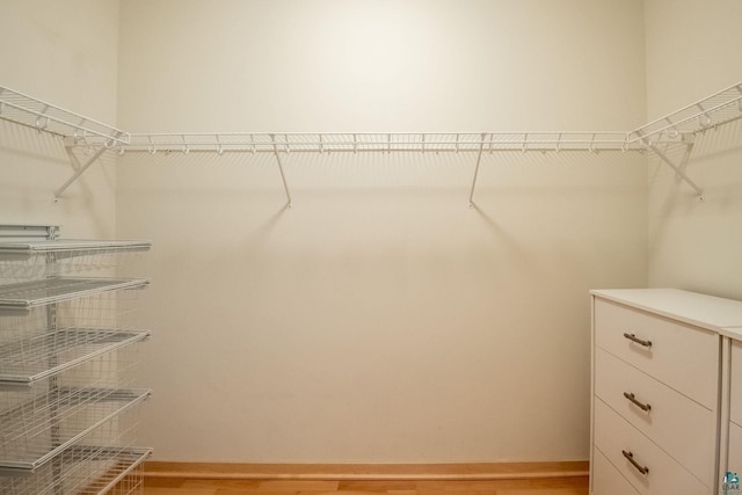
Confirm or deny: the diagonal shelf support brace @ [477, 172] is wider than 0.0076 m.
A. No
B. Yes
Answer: B. Yes
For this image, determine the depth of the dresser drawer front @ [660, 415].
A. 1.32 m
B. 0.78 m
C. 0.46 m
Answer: A. 1.32 m
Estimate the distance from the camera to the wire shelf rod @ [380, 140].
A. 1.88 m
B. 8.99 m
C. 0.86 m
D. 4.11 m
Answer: A. 1.88 m
